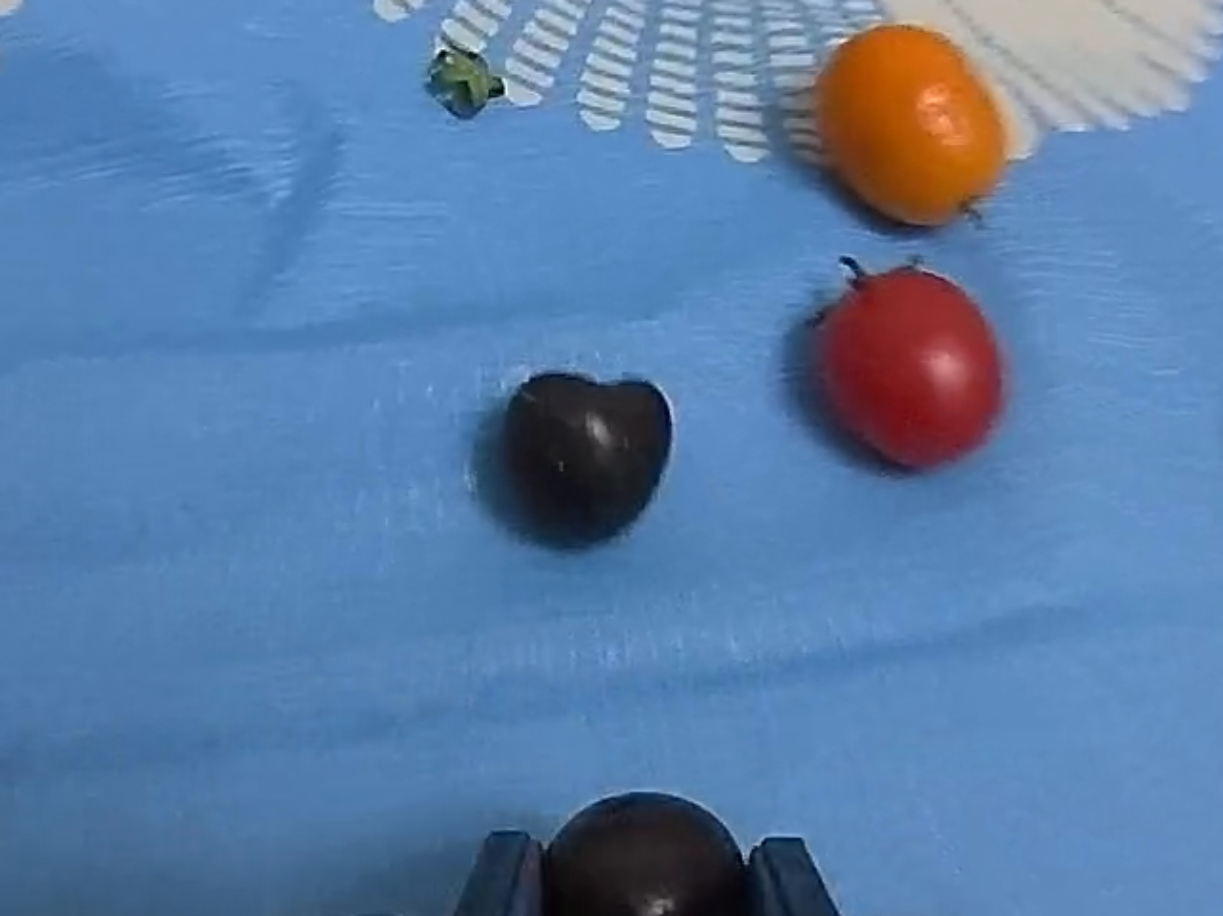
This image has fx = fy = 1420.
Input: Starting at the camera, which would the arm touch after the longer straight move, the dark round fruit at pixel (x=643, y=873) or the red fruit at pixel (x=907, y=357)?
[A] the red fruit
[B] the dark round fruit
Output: [A]
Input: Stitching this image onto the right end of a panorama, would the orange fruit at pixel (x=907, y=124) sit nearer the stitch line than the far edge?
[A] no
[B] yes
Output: [A]
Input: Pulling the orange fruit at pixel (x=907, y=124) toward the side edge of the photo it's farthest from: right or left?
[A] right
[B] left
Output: [B]
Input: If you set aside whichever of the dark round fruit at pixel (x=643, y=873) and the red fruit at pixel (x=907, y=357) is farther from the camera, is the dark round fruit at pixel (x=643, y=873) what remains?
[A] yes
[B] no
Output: [A]
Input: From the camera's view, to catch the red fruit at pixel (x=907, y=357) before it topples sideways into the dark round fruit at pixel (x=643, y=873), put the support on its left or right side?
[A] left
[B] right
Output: [A]
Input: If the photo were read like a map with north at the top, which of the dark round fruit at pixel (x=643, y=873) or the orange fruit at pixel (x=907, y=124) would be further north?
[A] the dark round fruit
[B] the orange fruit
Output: [B]
